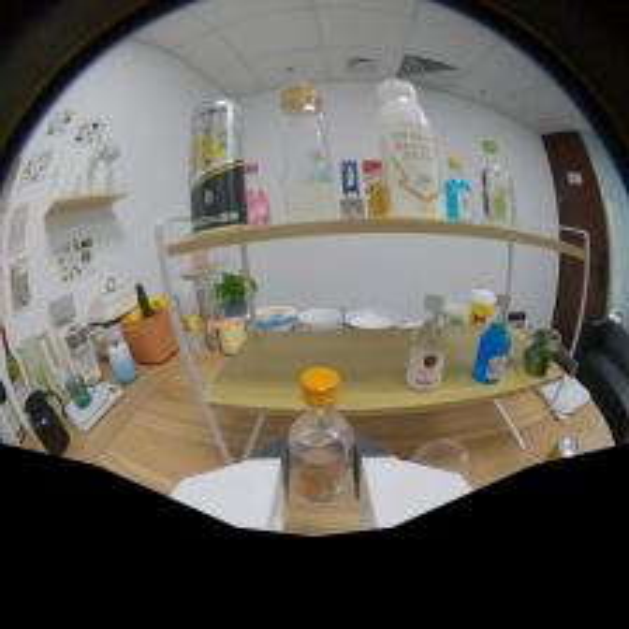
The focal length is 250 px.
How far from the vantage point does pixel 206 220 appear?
184 millimetres

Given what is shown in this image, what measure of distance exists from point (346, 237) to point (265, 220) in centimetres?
171.1

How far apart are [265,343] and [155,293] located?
3.388ft

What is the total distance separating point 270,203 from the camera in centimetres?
185.7

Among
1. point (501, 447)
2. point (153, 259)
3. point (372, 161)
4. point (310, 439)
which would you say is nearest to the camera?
point (310, 439)

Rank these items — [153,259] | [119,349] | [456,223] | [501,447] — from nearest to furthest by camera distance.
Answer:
[456,223] < [501,447] < [119,349] < [153,259]

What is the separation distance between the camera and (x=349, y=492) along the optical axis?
0.871ft

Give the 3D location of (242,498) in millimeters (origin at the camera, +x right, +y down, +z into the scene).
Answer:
(-24, 62, 64)

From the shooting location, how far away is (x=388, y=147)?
0.160 meters

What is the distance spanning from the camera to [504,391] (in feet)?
0.653

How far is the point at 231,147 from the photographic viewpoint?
0.170 meters

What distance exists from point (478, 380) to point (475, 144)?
2422mm

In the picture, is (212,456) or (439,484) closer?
(439,484)

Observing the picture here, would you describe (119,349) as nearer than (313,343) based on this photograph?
No

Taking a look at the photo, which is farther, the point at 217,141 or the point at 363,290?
the point at 363,290

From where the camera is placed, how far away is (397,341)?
1.141 ft

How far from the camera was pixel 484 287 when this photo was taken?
1885 mm

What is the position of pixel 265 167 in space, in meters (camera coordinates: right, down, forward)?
(-0.413, -1.250, 1.752)

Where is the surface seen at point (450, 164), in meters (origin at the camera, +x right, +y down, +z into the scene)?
(0.182, -0.204, 0.242)

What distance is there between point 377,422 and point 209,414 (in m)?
0.287

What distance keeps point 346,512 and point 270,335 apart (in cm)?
29.7

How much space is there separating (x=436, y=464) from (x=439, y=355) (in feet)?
0.386

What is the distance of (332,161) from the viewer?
169.3cm
